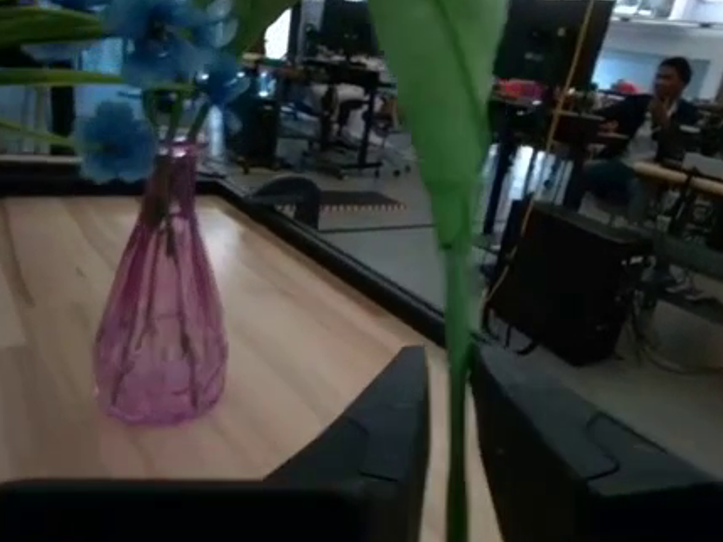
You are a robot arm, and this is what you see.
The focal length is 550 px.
the spot at <560, 179> → the spot at <600, 111> length (m) = 0.4
depth to the spot at <644, 286> (m) = 2.3
relative depth the spot at <575, 59> wrt the spot at <14, 411> (m) = 2.1
measured distance the spot at <575, 59> to the spot at <644, 286> (m) = 1.0
the spot at <600, 111> z distance from camera (m) = 2.7
the spot at <560, 179> camera distance (m) = 2.9
